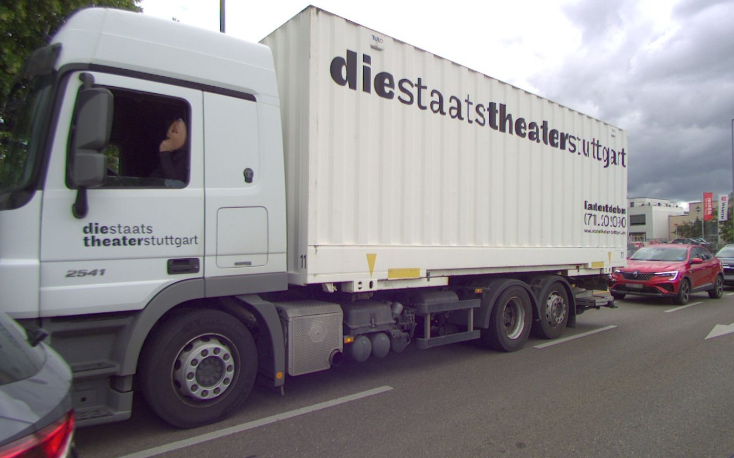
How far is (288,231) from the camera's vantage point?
4724 mm

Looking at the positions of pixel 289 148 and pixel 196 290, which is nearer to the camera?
pixel 196 290

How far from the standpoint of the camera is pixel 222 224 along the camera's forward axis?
3.91 meters

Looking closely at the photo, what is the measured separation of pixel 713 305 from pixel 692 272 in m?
1.13

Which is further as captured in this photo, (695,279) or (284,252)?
(695,279)

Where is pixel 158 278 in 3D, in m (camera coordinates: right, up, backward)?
(-1.61, -0.37, -3.56)

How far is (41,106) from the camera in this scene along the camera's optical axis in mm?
3174

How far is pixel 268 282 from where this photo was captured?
413 centimetres

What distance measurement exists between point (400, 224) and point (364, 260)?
65 centimetres

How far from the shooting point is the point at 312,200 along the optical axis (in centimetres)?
446

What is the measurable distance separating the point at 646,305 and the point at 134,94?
1224 cm

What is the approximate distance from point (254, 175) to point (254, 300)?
1440mm

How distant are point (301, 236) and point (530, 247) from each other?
12.6 ft

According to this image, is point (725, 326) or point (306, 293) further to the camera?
point (725, 326)

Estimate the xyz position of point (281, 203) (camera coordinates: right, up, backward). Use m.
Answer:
(-0.86, 0.24, -4.67)

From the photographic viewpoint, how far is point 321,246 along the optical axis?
4.49m

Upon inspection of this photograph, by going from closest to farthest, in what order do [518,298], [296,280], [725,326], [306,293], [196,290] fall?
[196,290], [296,280], [306,293], [518,298], [725,326]

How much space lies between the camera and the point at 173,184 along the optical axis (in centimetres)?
375

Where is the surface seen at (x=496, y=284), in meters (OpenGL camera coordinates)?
(1.78, -0.74, -6.52)

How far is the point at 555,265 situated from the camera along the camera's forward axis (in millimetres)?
7527

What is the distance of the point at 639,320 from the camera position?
9.30 metres

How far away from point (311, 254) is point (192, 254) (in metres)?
1.13

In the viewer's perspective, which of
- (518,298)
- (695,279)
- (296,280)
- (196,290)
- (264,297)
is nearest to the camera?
(196,290)
